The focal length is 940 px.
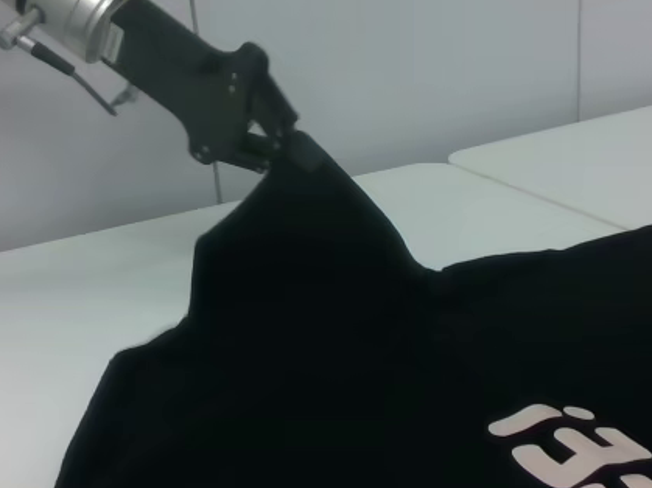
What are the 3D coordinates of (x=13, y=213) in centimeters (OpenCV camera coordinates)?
(-26.4, -2.6, 79.1)

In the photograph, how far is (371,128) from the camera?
905 millimetres

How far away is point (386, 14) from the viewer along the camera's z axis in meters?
0.87

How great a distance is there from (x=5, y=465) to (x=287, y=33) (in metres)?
0.50

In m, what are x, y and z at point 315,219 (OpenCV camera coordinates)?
(-0.007, -0.015, 0.567)

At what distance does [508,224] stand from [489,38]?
28.7cm

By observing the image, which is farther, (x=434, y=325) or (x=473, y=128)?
(x=473, y=128)

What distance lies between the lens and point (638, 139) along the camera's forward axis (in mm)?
896

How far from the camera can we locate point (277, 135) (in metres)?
0.57

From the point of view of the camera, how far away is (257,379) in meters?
0.50

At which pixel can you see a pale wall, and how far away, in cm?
(410, 27), 88.7 cm

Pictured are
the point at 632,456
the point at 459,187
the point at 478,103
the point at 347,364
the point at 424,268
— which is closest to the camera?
the point at 632,456

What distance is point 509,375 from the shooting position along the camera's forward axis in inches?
19.12

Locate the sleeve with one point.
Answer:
(332, 219)

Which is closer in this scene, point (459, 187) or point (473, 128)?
point (459, 187)

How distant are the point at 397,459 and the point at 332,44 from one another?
52.1 cm

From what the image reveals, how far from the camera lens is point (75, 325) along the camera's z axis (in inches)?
23.72

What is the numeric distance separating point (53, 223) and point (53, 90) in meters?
0.11

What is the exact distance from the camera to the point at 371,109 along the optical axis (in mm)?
898
